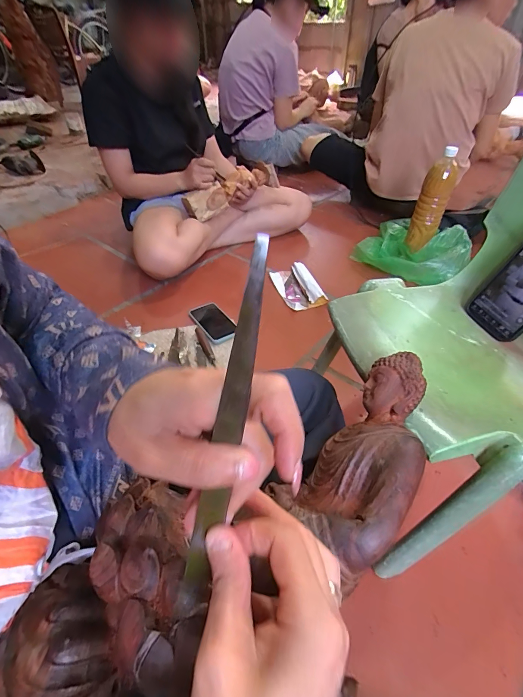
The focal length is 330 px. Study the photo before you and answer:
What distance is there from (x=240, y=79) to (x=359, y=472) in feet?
5.291

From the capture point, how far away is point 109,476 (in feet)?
1.089

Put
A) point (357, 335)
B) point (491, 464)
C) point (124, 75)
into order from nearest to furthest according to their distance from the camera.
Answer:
1. point (491, 464)
2. point (357, 335)
3. point (124, 75)

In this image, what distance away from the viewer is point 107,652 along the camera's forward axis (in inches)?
8.27

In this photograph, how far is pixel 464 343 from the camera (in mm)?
453

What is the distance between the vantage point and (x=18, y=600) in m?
0.207

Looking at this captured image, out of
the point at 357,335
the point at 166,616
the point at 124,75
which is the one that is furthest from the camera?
the point at 124,75

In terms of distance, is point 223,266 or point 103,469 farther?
point 223,266

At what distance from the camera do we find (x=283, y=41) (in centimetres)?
132.5

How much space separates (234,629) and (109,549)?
111 millimetres

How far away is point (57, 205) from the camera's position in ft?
4.524

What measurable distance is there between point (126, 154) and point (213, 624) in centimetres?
120.9

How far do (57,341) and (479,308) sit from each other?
52.6 cm

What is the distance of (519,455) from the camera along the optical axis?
1.024ft

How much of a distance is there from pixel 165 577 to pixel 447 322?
464 millimetres

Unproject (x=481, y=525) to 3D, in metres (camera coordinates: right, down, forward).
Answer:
(0.331, 0.267, 0.502)

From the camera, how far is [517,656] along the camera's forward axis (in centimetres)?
39.8

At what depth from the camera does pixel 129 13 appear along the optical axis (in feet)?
2.820

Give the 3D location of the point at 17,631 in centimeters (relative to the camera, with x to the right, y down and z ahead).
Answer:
(-15.4, 17.8, 21.0)

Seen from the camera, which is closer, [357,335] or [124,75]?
[357,335]

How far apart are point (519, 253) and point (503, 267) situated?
0.027 metres

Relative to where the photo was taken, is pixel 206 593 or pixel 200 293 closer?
pixel 206 593

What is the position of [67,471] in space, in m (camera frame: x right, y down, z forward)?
(-0.180, 0.114, 0.310)
